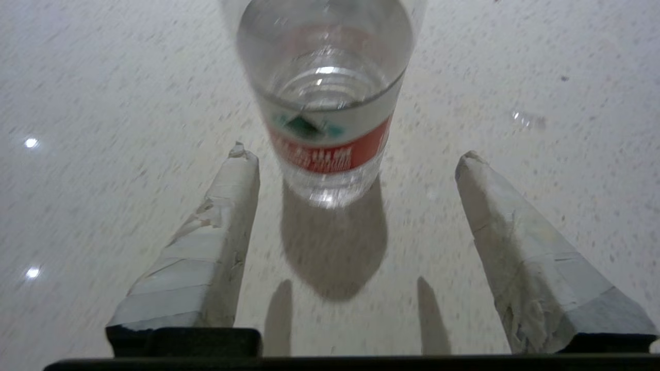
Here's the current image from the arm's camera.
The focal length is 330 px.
Give me the range from the camera to pixel [360, 215]. Report lengths in inches. Digits only.
8.2
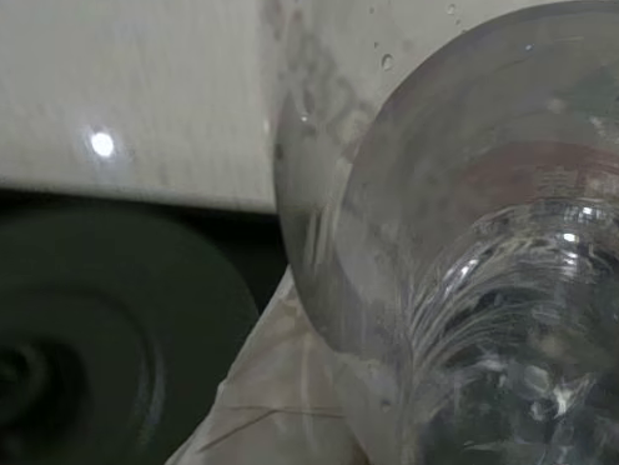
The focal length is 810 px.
Give me the range from the camera to pixel [270, 248]. Report lengths in inches. Digits only.
11.4
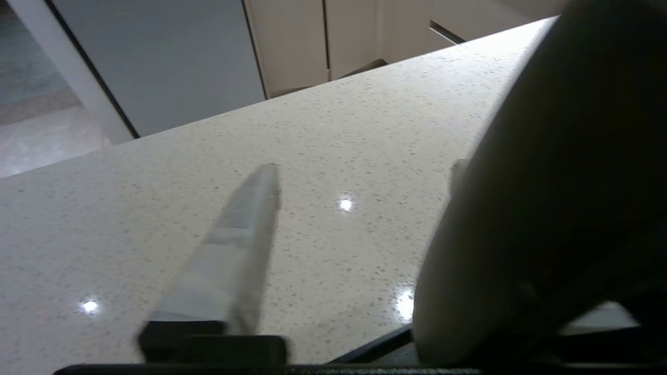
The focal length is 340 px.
Give me the range from the camera to pixel [428, 220]. Report lengths in inches. Digits only.
11.4
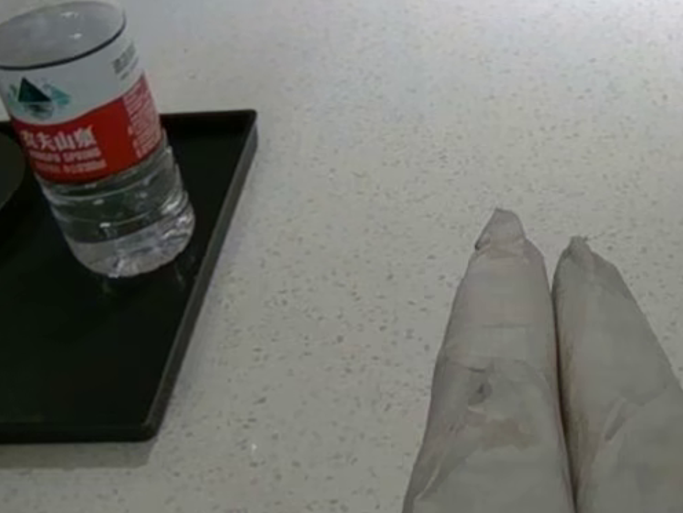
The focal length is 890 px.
Give me the range from the camera to pixel [154, 475]. Report lengths in inches. Digits only.
14.7
